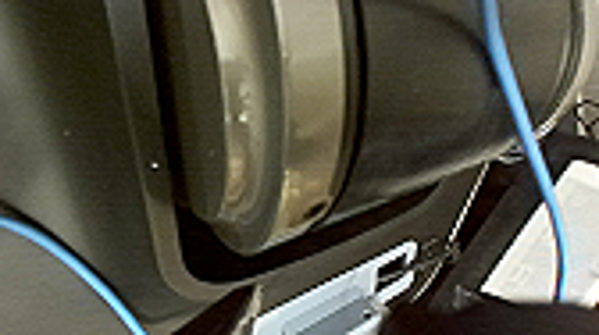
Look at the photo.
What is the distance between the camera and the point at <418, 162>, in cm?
roughly 10.5 cm
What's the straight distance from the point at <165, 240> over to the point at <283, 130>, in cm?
roughly 8.5 cm
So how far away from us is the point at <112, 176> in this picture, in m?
roughly 0.122 m
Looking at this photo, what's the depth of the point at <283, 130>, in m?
roughly 0.070 m
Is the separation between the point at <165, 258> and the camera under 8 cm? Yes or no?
no
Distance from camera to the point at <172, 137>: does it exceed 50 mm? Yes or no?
yes
